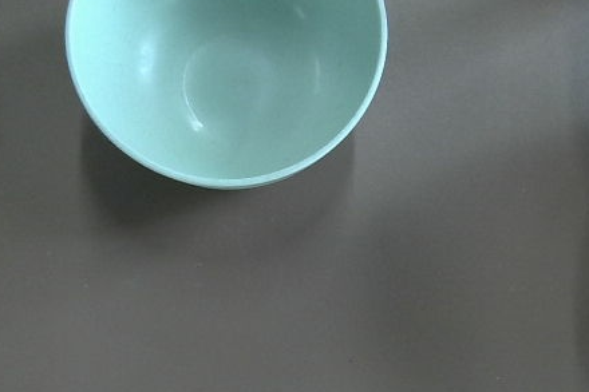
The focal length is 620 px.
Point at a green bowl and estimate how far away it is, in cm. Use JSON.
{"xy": [228, 70], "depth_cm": 30.8}
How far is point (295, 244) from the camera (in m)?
0.31
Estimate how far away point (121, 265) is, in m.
0.30
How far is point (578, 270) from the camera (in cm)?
30.9
